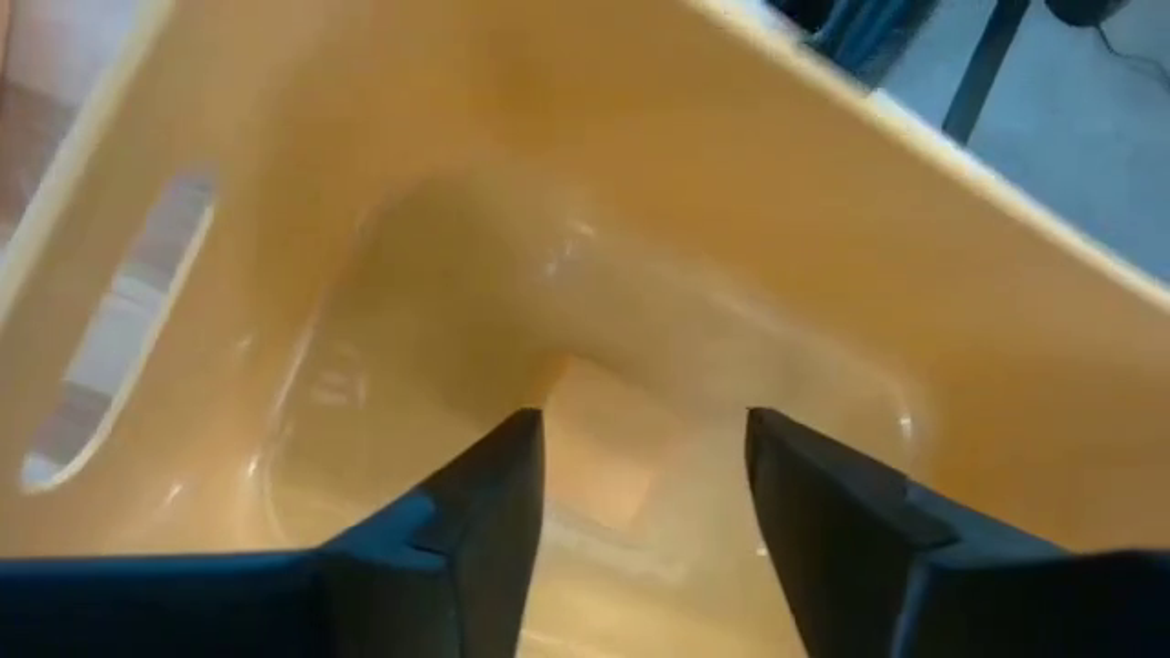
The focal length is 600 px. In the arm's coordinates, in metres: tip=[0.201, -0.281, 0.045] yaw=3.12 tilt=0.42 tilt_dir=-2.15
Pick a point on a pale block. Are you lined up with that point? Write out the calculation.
Pale block: pixel (604, 465)
Where the gripper would land: (594, 400)
Error right in the picture ≈ 0.002 m
Error up in the picture ≈ -0.017 m
Picture right, in the arm's axes = (cos(yaw), sin(yaw)) = (cos(3.12), sin(3.12)) = (-1.000, 0.022)
Picture up, in the arm's axes = (-sin(yaw), cos(yaw)) = (-0.022, -1.000)
Move = error right * picture right + error up * picture up = 0.002 * (-1.000, 0.022) + (-0.017) * (-0.022, -1.000) = (-0.002, 0.017) m
Target = tip + move = (0.201, -0.281) + (-0.002, 0.017) = (0.199, -0.264) m
Distance to move = sqrt((-0.002)^2 + 0.017^2) = 0.017 m
Lined up (within 0.02 m)? 0.017 < 0.02, so yes
